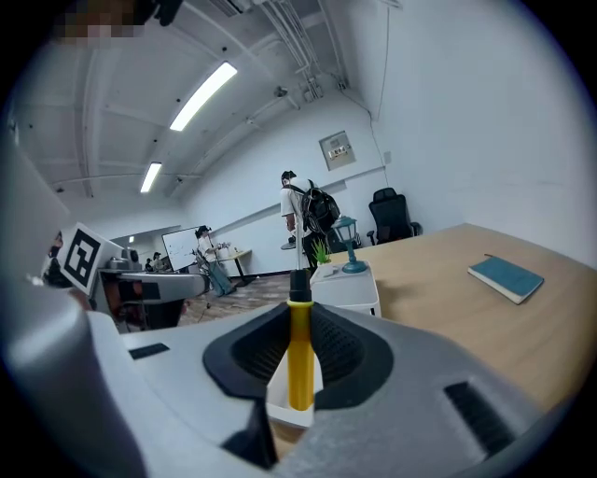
Question: Give me the depth of the spot at pixel (270, 219). Measure in meters.
Answer: Maybe 2.83 m.

Question: distance camera the spot at pixel (271, 132)
Measure in meters.
Answer: Depth: 2.32 m.

Question: Find the depth of the spot at pixel (225, 297). Measure in meters.
Answer: That's 2.54 m.

Question: Report the depth value at the spot at pixel (273, 193). Measure in meters.
Answer: Estimated at 2.59 m.

